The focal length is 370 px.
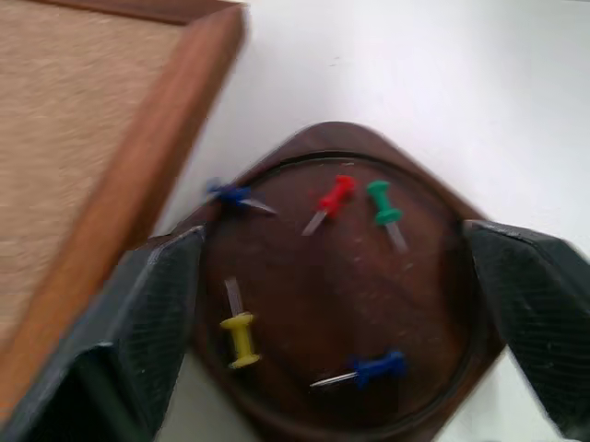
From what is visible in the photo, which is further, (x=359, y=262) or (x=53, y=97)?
(x=53, y=97)

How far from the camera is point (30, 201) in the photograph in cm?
12.0

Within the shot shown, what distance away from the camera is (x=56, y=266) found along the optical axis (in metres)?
0.107

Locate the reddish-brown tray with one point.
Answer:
[341, 303]

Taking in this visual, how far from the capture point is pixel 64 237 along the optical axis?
0.114 metres

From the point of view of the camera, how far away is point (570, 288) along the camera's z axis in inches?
2.49

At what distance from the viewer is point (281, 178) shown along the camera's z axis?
12.4cm

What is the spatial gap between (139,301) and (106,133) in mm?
94

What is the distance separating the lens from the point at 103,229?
109mm

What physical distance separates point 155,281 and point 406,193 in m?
0.088

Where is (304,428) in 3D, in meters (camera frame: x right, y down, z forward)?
(0.004, 0.056, 0.094)

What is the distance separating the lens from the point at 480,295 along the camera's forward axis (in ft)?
0.326

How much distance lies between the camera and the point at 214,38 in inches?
5.81

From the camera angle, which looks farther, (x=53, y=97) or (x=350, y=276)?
(x=53, y=97)

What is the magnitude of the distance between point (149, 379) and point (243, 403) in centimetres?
3.9

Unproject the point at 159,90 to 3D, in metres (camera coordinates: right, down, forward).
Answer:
(-0.050, -0.049, 0.138)

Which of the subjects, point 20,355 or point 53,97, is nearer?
point 20,355
